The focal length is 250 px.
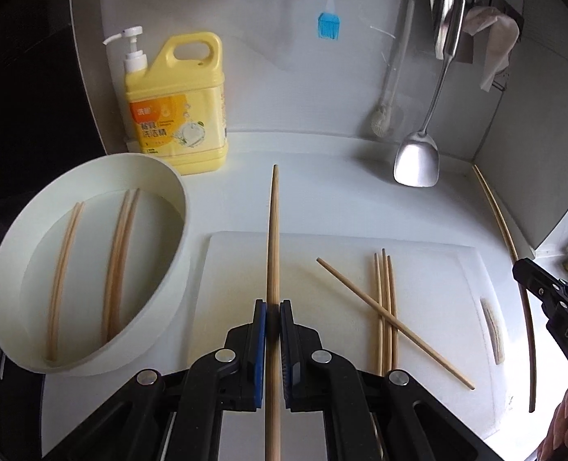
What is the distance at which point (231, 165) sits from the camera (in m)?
0.401

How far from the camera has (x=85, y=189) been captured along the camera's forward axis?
0.285m

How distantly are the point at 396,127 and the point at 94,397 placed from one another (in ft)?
1.925

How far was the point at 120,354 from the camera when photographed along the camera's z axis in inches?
5.83

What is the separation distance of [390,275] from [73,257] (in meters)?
0.386

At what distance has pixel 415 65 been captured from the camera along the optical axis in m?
0.314

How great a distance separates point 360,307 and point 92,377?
29.4 centimetres

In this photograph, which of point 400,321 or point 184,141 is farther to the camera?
point 184,141

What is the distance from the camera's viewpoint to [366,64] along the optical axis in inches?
12.92

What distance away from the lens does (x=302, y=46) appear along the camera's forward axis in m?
0.307

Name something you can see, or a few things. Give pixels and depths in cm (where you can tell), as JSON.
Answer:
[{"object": "white cutting board", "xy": [436, 278], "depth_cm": 27.0}, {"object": "cloth", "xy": [493, 41]}, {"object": "table", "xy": [313, 192], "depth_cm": 36.9}, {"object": "white oval basin", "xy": [7, 265]}, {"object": "white scrubbing brush", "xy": [383, 118], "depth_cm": 38.4}, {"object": "single bamboo chopstick", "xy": [273, 237], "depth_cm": 16.2}]

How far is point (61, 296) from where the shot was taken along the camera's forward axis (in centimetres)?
19.6

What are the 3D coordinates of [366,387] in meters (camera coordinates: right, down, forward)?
(0.027, 0.049, 0.064)

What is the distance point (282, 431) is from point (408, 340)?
0.498ft

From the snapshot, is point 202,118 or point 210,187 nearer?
point 202,118

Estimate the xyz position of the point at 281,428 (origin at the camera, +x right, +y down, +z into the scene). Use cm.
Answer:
(0.0, 16.3, 15.9)

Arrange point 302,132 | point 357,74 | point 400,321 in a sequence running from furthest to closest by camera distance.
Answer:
point 302,132 > point 357,74 > point 400,321

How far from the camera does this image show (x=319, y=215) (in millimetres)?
337
